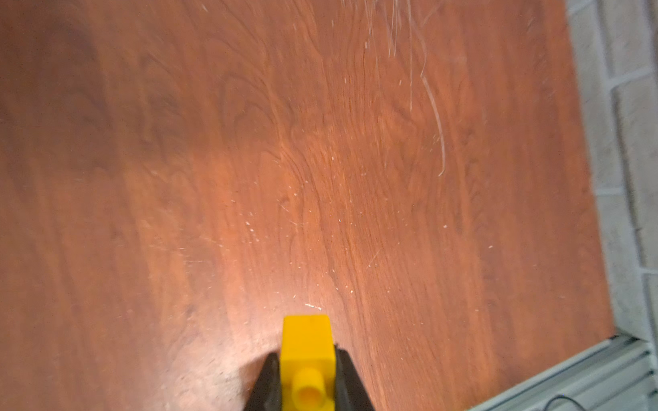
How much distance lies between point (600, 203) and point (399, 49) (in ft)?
1.197

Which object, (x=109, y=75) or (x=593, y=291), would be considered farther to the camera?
(x=593, y=291)

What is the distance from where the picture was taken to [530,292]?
375mm

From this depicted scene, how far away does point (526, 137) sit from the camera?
0.375 metres

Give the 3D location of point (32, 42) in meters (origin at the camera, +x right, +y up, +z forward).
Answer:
(-0.252, 0.131, 0.210)

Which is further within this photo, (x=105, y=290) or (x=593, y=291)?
(x=593, y=291)

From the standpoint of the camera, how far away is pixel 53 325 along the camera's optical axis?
21.1cm

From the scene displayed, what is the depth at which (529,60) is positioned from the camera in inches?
14.85

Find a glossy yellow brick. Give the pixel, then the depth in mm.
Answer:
[305,367], 72 mm

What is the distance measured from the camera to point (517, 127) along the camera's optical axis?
1.214 feet

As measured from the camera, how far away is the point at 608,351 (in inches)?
16.69

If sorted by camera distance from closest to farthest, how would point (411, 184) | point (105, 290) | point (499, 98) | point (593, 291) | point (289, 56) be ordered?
point (105, 290), point (289, 56), point (411, 184), point (499, 98), point (593, 291)

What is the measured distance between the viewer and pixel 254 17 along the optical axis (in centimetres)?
26.7

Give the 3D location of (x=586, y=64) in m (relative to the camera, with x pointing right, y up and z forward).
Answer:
(0.360, 0.186, 0.410)

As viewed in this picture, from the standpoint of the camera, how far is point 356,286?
0.298 m

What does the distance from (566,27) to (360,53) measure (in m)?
0.314

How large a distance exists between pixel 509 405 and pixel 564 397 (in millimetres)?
90

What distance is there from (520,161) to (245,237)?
358 millimetres
